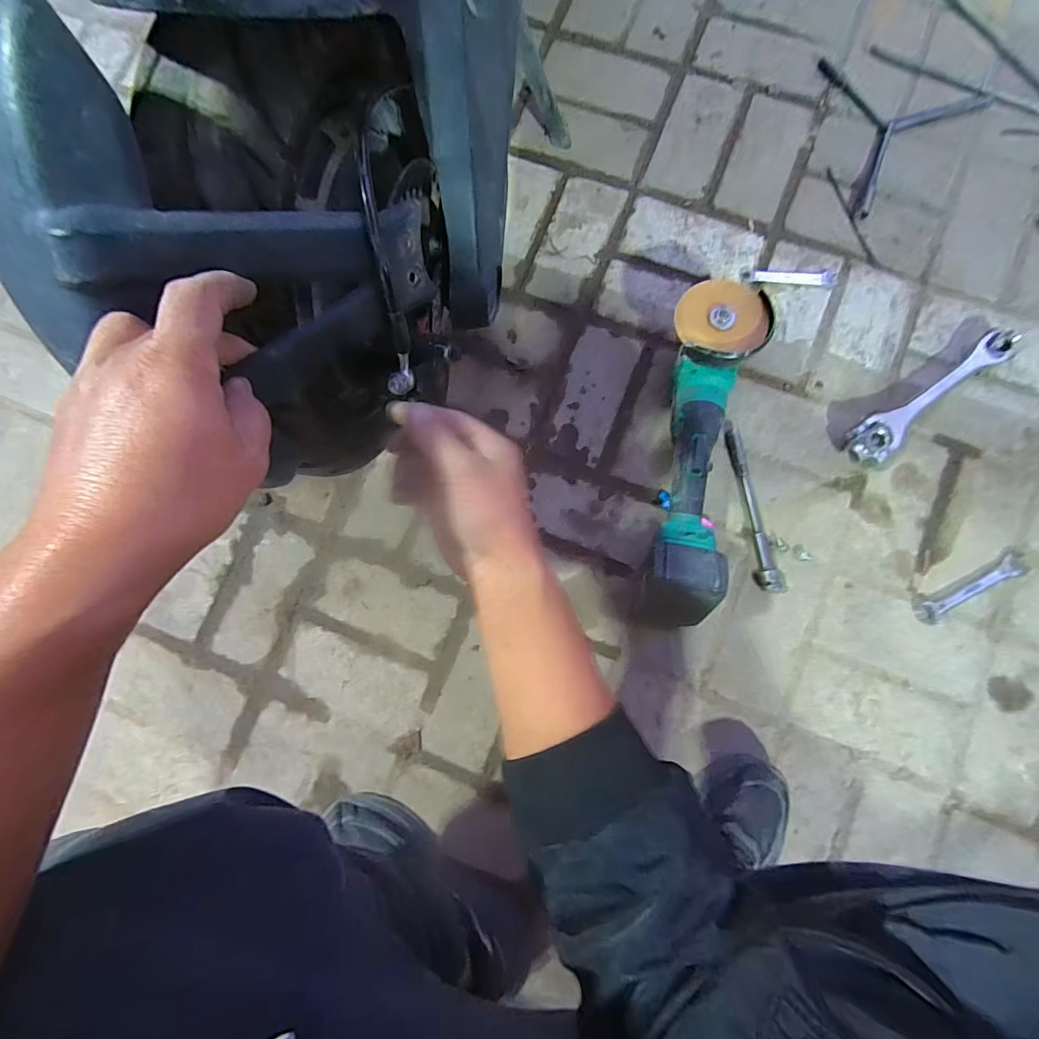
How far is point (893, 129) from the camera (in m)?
0.623
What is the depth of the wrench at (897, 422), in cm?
57.9
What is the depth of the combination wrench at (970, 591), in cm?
57.0
